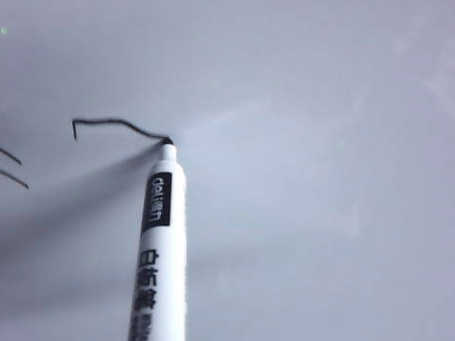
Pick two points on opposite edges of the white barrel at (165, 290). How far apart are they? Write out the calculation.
Physical span ~ 1.4 cm
Edge pixels: (135, 287), (185, 293)
Span in the image = sqrt((185 - 135)**2 + (293 - 287)**2) = 50 px
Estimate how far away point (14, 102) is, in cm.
19.3
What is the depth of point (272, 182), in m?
0.182
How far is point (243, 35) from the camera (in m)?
0.156
